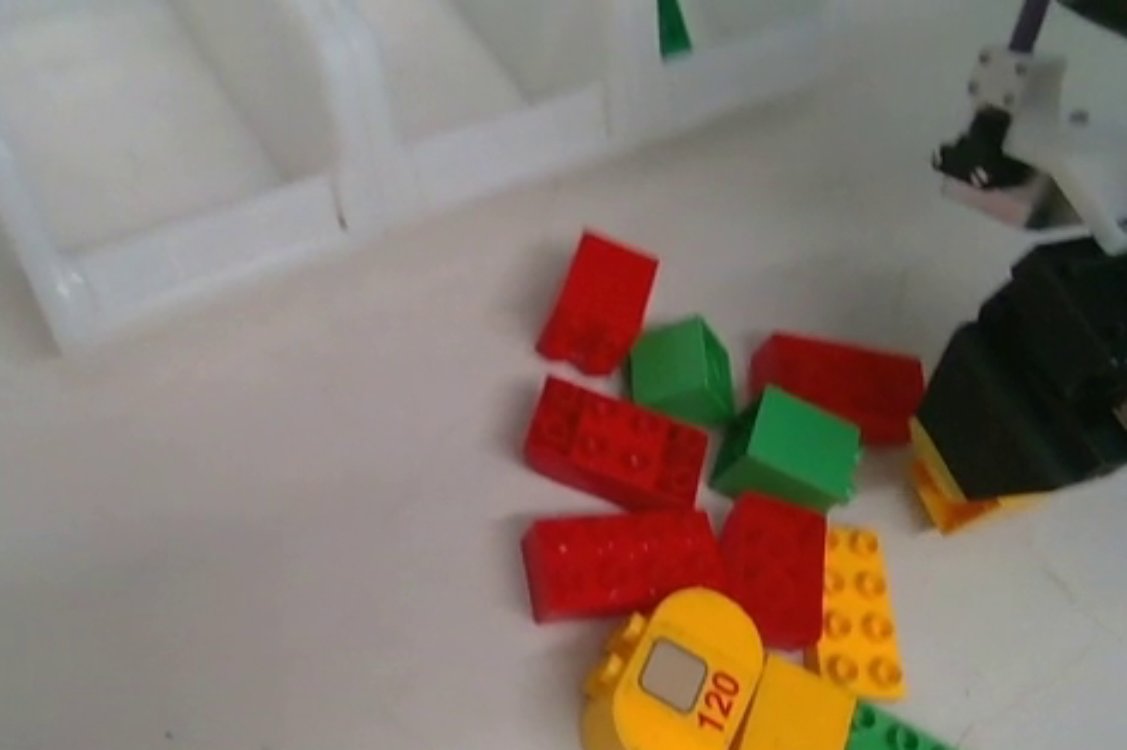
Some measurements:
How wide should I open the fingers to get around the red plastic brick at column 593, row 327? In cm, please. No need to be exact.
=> I'd say 3 centimeters.
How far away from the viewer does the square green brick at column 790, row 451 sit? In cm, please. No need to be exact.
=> Approximately 33 centimeters.
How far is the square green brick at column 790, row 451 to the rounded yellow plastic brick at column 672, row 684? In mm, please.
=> My estimate is 100 millimeters.
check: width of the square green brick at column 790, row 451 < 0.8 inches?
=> no
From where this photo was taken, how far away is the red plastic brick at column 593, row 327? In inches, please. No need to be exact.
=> That's 14 inches.
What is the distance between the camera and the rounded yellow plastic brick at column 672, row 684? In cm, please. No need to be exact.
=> 29 centimeters or so.
